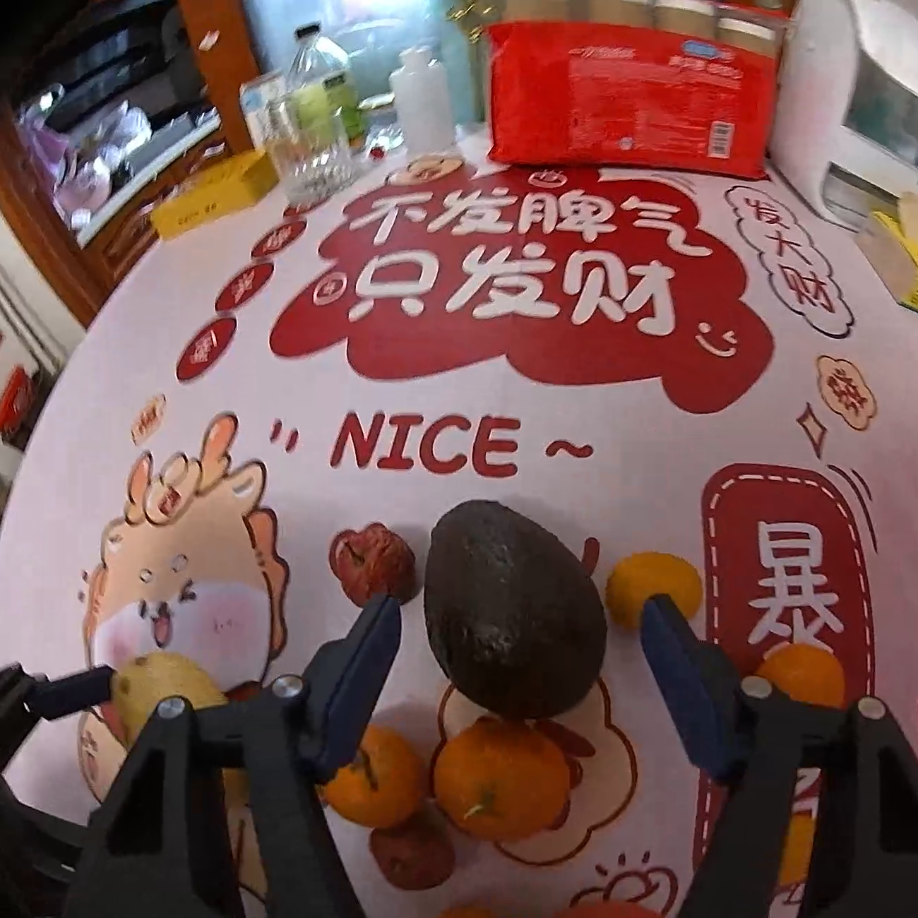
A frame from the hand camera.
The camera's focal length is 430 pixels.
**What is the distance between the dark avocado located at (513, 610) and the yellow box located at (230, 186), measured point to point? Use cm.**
Measured in 3D, the distance from the dark avocado located at (513, 610) to the yellow box located at (230, 186) is 53.9 cm.

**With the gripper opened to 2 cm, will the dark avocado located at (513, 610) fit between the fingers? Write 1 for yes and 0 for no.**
0

